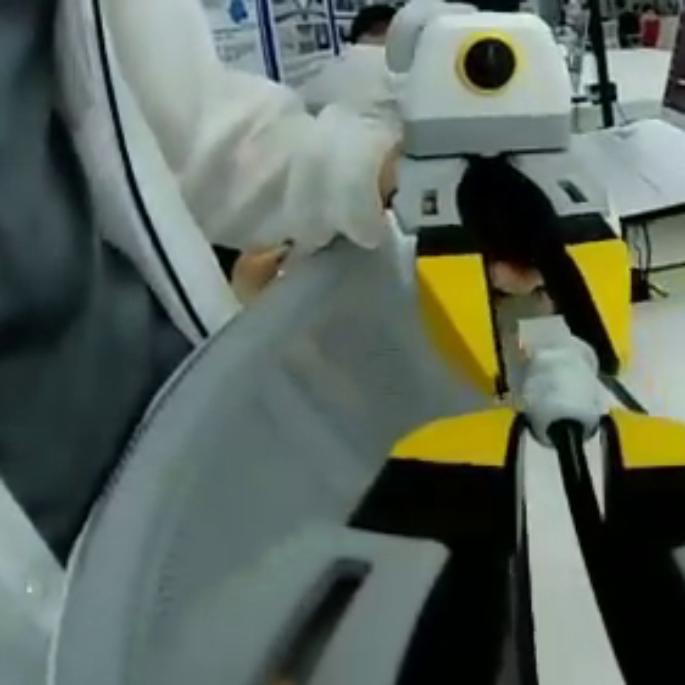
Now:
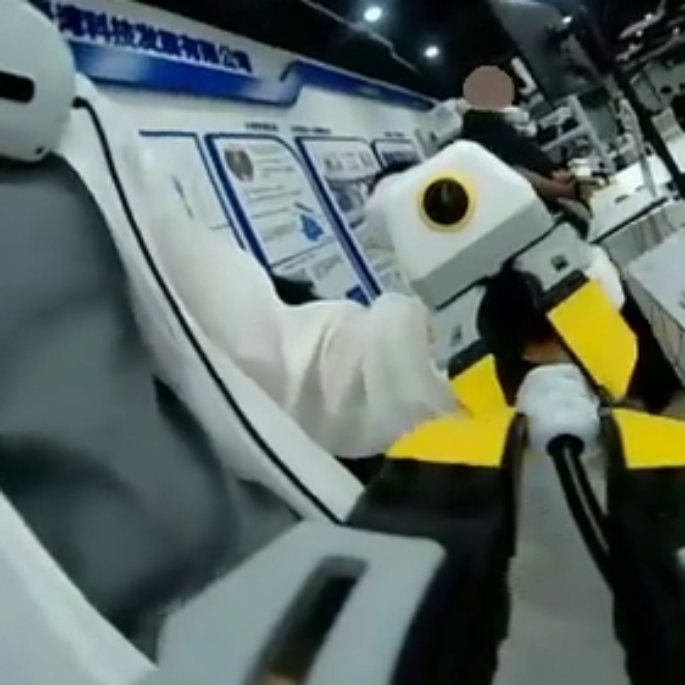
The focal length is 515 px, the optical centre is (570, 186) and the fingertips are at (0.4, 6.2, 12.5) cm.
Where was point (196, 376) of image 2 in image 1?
[98, 121]
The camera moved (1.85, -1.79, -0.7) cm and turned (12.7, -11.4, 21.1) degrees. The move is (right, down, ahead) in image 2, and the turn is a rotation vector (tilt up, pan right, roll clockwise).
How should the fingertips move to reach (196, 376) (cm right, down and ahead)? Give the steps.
Same point in image 1: (98, 121)
Lens distortion: too large to triangulate
Depth ~ 22.0 cm
Right of the camera ~ -21.2 cm
Down from the camera ~ 10.8 cm
From the fingertips = (right, down, depth) - fingertips = (-21.2, 10.8, 22.0) - (0.4, 6.2, 12.5) = (-21.6, 4.6, 9.5) cm
Between the fingers? no
